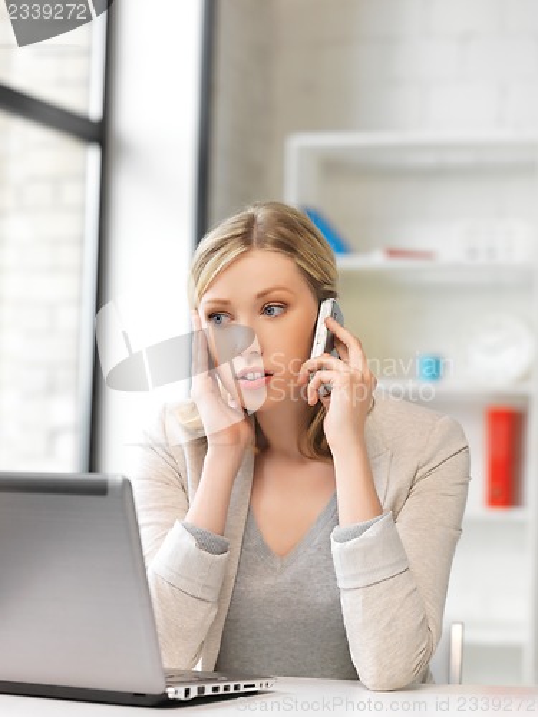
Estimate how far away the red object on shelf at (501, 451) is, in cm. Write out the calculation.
Endpoints: (504, 406), (504, 508)
Physical span ≈ 18.3 cm
Span in pixels = 508 - 406 = 102 px
Focal length ≈ 1730 px
Depth = focal length · physical span / span in pixels = 1730 · 18.3 / 102 = 310.4 cm
